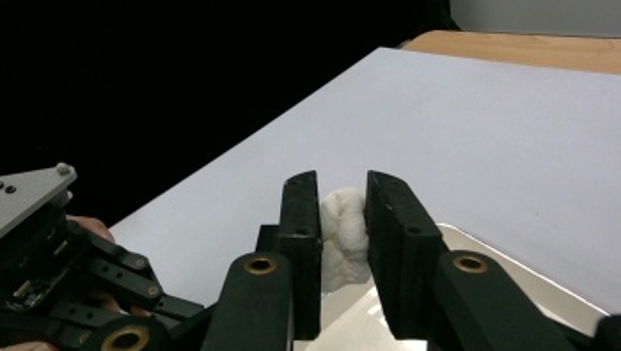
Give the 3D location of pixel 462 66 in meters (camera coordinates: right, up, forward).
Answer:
(0.181, 0.131, 0.461)

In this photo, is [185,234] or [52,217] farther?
[185,234]

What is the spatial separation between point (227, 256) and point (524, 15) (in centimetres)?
110.8

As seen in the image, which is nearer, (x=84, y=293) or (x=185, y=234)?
(x=84, y=293)

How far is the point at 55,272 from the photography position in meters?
0.213

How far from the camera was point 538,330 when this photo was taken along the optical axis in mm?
53

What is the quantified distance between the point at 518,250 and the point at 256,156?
0.334m

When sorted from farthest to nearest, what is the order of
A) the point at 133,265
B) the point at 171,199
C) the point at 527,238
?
1. the point at 171,199
2. the point at 527,238
3. the point at 133,265

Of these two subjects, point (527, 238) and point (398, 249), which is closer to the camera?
point (398, 249)

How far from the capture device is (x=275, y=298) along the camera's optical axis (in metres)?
0.061

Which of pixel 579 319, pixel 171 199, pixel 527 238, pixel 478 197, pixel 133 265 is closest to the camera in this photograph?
pixel 579 319

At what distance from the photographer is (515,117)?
351mm

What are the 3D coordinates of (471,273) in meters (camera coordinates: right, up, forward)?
(0.028, -0.017, 0.067)

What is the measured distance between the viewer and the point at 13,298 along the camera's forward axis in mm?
200

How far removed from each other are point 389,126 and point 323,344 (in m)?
0.253

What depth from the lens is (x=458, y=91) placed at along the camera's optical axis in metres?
0.422

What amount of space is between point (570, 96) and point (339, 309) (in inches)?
10.93

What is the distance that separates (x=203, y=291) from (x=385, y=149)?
8.79 inches

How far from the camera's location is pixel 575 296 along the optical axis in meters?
0.195

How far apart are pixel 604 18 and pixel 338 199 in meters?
1.132

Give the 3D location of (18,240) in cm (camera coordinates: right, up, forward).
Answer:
(-14.3, -3.2, 18.7)

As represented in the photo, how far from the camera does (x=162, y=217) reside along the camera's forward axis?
47.9 cm

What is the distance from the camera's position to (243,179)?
46.9 centimetres
